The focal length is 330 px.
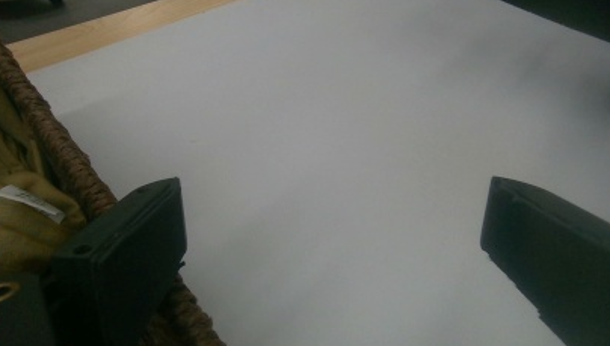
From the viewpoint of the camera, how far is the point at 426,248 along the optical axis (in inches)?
9.20

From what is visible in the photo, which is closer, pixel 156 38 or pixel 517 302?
pixel 517 302

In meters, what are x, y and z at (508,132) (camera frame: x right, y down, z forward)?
(0.199, -0.040, 0.322)

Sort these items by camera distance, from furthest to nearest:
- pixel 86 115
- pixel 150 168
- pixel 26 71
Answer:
1. pixel 26 71
2. pixel 86 115
3. pixel 150 168

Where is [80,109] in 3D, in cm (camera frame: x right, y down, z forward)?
(-19.4, -5.5, 27.8)

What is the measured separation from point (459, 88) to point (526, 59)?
0.430 feet

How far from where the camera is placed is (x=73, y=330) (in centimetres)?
5.8

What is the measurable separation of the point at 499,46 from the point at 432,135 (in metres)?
0.22

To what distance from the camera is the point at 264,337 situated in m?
0.19

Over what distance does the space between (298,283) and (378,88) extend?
0.22m

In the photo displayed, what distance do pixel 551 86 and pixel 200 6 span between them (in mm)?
447

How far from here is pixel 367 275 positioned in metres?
0.22

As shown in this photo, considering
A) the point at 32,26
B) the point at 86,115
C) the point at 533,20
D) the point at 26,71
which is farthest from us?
the point at 32,26

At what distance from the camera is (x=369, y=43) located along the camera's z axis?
1.293ft

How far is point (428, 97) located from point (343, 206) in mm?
171

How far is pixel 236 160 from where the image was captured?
263 mm

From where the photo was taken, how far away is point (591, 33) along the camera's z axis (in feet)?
1.56

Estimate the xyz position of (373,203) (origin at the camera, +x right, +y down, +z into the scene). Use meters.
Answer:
(0.053, 0.023, 0.253)

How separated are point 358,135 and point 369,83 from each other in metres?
0.08

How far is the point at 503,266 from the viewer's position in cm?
8.5

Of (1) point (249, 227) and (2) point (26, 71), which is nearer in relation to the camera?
(1) point (249, 227)

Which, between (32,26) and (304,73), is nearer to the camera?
(304,73)

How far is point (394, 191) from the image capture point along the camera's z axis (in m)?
0.26
